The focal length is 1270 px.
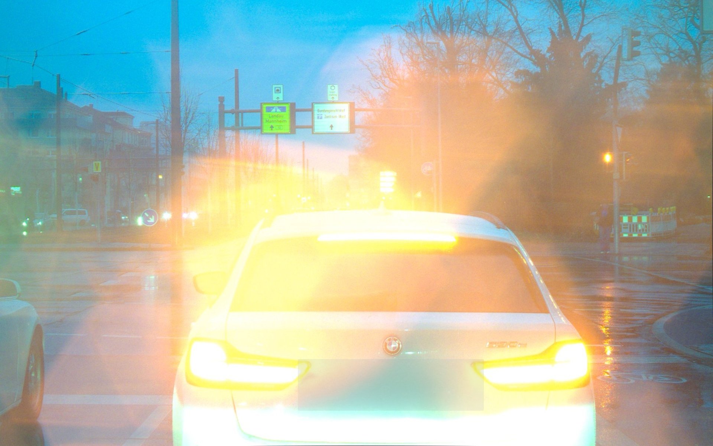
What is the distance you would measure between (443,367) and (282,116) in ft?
213

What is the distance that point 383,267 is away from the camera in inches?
194

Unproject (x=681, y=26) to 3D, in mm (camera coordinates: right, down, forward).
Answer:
(4235, -2460, 16455)

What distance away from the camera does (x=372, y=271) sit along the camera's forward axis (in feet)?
16.2

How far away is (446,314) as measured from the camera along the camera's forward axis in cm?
493

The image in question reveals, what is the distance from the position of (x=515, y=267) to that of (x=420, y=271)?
0.38 meters

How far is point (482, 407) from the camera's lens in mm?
4870

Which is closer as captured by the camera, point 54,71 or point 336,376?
point 336,376

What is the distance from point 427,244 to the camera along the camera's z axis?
5163 mm

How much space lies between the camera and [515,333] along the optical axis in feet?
16.1

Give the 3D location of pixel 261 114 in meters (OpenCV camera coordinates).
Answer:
(-5.05, -5.62, 69.21)

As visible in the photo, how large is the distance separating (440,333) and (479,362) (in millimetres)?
183

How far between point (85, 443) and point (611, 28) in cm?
1312

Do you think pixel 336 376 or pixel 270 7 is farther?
pixel 270 7

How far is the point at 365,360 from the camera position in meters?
4.85

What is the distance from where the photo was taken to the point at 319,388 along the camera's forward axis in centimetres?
486

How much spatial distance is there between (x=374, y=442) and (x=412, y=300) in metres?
0.56

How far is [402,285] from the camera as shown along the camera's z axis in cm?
491

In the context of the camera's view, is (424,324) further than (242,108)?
No

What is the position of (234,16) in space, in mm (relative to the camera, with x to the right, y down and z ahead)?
(-6462, -10788, 68484)

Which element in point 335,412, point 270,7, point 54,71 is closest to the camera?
point 335,412

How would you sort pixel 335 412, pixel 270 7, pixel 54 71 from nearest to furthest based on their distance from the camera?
pixel 335 412, pixel 54 71, pixel 270 7

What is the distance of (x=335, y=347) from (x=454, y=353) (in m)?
0.46
